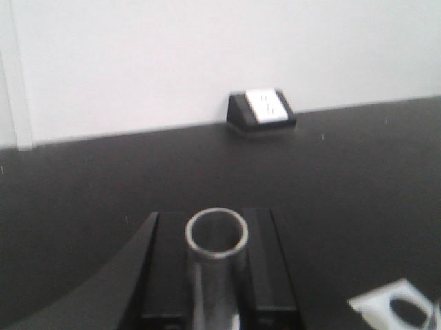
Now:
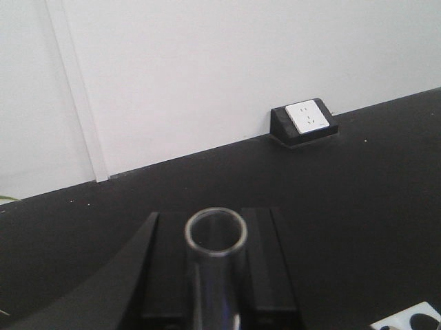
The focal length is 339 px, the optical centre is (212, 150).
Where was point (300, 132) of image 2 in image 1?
[259, 121]
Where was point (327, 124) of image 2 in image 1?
[286, 117]
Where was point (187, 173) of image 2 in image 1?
[130, 149]
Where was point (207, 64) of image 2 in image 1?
[165, 30]
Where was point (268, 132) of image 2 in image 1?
[224, 119]
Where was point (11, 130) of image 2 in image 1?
out of view
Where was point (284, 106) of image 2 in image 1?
[244, 93]
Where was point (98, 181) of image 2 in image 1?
[19, 148]
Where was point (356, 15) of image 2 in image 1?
[323, 9]
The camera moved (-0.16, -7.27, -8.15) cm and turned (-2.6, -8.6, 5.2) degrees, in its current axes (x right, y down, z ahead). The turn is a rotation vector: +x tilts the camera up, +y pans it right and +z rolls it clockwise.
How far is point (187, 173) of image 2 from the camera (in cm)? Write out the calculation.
In image 1: (130, 149)
Lens distortion: small
With the camera's turn undone = (130, 149) rotated by (2.6, 8.6, -5.2) degrees = (182, 139)
Shift in y = 139 - 173 = -34 px
Pixels from centre = 139 - 150 = -11 px
Depth = (focal length * move down - pixels from centre * move ahead) / shift = (339 * (-7.27) - (-11) * (-8.15)) / (-34) = (-2464.53 - 89.65) / (-34) = -2554.18 / (-34) = 75.1 cm
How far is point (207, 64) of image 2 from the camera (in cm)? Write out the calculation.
In image 1: (165, 30)
Lens distortion: small
With the camera's turn undone = (165, 30) rotated by (2.6, 8.6, -5.2) degrees = (204, 16)
Shift in y = 16 - 64 = -48 px
Pixels from centre = 16 - 150 = -134 px
Depth = (focal length * move down - pixels from centre * move ahead) / shift = (339 * (-7.27) - (-134) * (-8.15)) / (-48) = (-2464.53 - 1092.1) / (-48) = -3556.63 / (-48) = 74.1 cm
